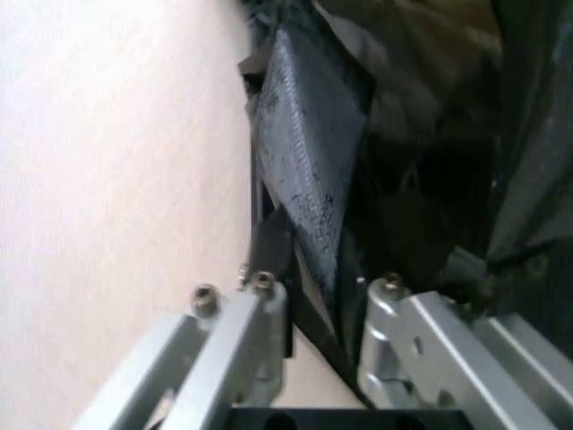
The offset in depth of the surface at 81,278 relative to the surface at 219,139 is -5.2cm.
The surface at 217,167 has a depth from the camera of 23.5cm.
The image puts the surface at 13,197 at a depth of 17.3cm.
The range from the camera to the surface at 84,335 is 18.4cm.
